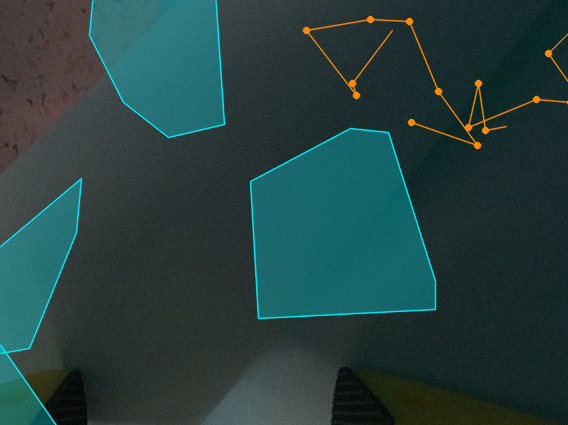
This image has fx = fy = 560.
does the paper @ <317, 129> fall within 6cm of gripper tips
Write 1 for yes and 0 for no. 1
